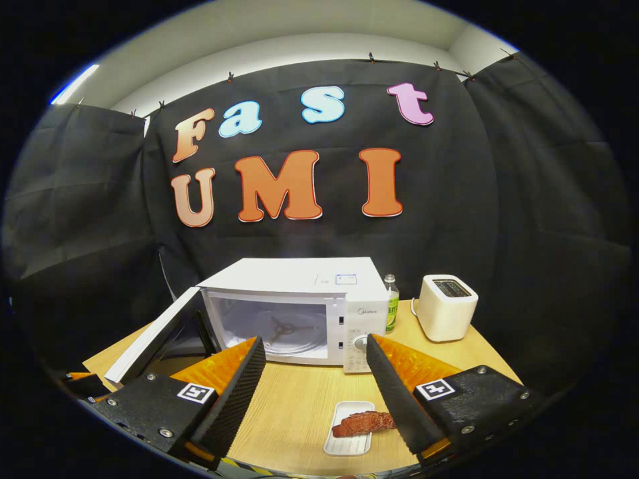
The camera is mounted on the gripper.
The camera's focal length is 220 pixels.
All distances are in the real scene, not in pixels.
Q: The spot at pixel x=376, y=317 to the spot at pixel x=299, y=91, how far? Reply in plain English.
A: Roughly 105.4 centimetres.
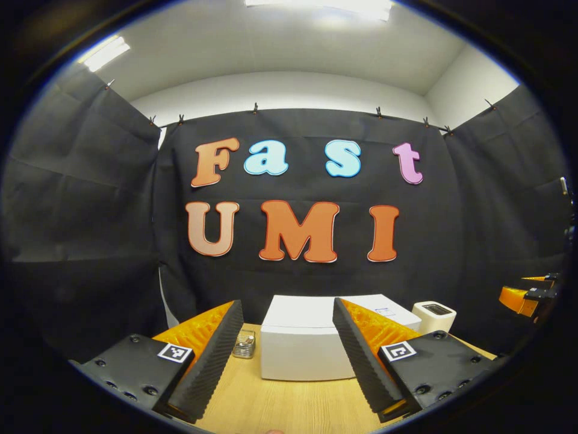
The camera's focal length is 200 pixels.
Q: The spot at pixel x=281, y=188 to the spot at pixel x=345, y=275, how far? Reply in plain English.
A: Roughly 56.9 centimetres.
